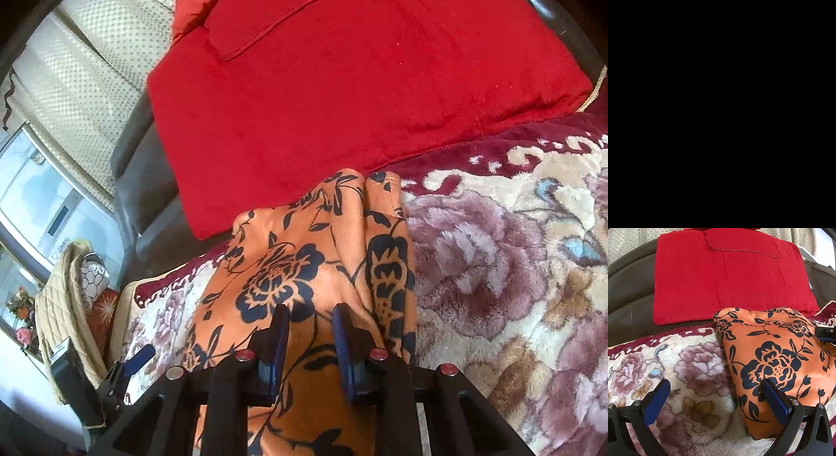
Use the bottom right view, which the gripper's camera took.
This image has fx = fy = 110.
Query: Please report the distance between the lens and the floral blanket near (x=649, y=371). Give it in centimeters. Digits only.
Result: 17.9
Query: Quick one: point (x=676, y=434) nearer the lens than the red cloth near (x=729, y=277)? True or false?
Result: True.
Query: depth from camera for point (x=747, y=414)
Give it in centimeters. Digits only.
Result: 9.9
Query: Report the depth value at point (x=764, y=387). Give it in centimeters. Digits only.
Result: 9.8
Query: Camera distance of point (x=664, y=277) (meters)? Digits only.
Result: 0.314
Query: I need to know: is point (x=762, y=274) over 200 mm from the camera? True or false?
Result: True.
